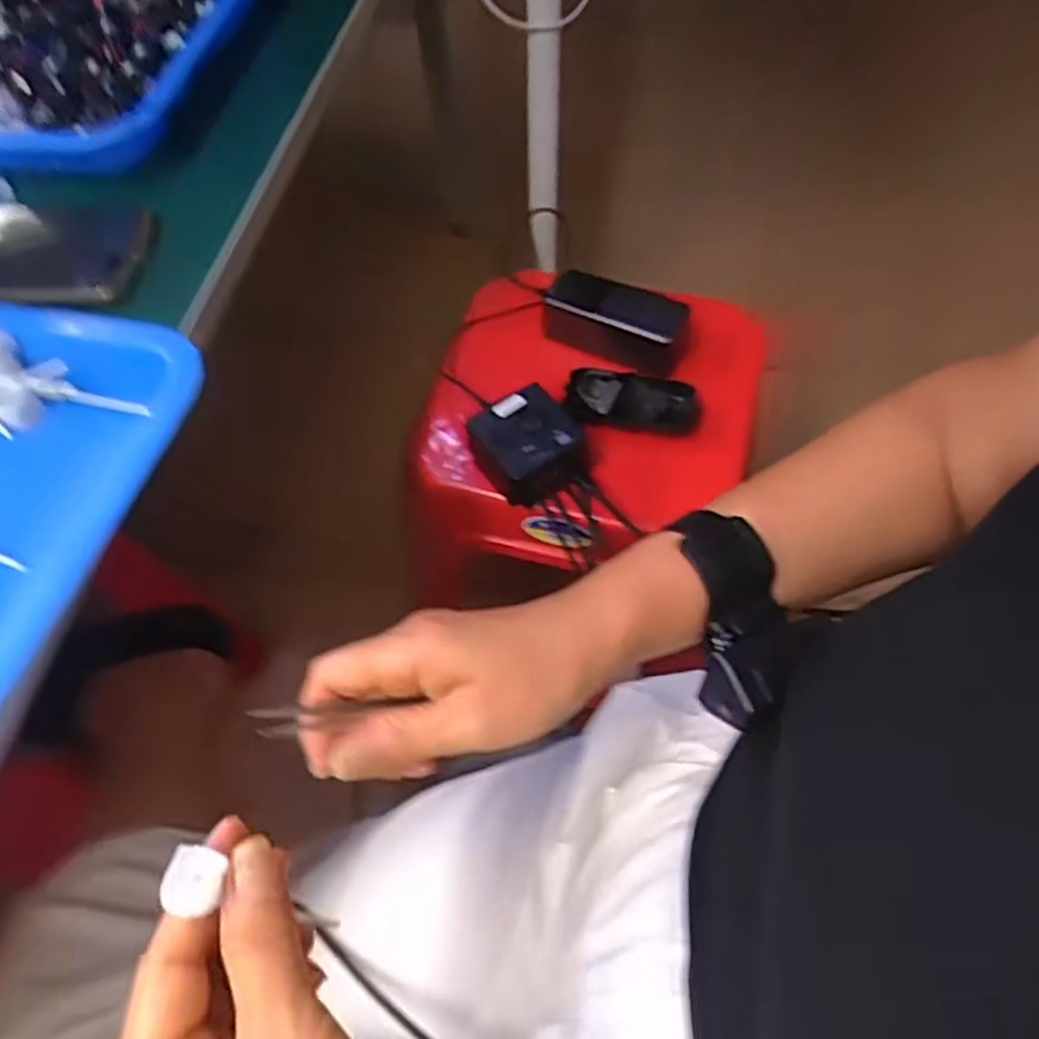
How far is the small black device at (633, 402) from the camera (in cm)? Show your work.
Endpoints: (565, 390), (702, 413)
Real span: about 11.7 cm
Span in the image = sqrt((702 - 565)^2 + (413 - 390)^2) = 139 px
Focal length: about 780 px
Distance from the camera = focal length * real span / span in the image = 780 * 11.7 / 139 = 65.7 cm
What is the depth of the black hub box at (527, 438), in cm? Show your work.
Endpoints: (496, 402), (559, 490)
Real span: about 8.8 cm
Span in the image = sqrt((559 - 496)^2 + (490 - 402)^2) = 108 px
Distance from the camera = focal length * real span / span in the image = 780 * 8.8 / 108 = 63.6 cm
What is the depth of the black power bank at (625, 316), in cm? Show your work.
Endpoints: (543, 297), (687, 336)
Real span: about 13.2 cm
Span in the image = sqrt((687 - 543)^2 + (336 - 297)^2) = 149 px
Distance from the camera = focal length * real span / span in the image = 780 * 13.2 / 149 = 69.1 cm
